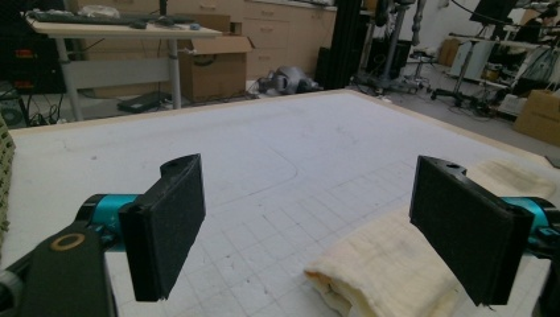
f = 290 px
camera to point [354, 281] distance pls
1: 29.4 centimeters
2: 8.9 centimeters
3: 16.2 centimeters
3

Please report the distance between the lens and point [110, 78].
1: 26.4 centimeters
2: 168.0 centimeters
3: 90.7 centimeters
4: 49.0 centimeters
2

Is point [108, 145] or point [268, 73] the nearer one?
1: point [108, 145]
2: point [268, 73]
1

